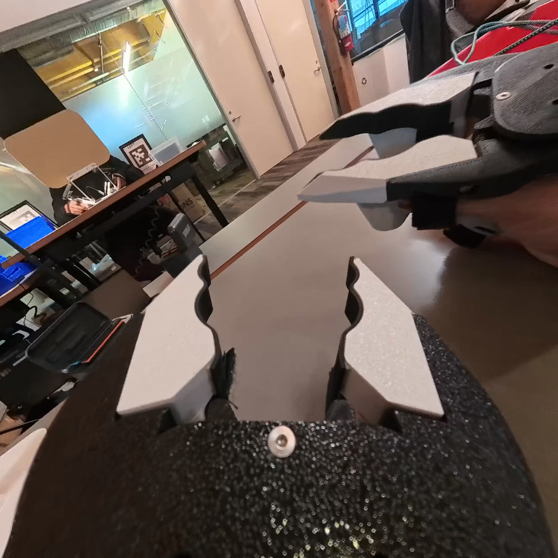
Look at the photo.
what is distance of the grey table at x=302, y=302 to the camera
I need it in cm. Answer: About 24.2 cm from the camera.
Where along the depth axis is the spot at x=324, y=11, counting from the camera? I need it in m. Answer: Roughly 2.563 m from the viewpoint.
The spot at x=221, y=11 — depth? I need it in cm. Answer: The spot at x=221, y=11 sits about 311.5 cm away.
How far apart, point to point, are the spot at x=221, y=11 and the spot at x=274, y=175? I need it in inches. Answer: Approximately 84.0 in.
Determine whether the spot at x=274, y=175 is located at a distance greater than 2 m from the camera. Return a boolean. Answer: True
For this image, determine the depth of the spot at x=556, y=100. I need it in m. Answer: Somewhere near 0.106 m.
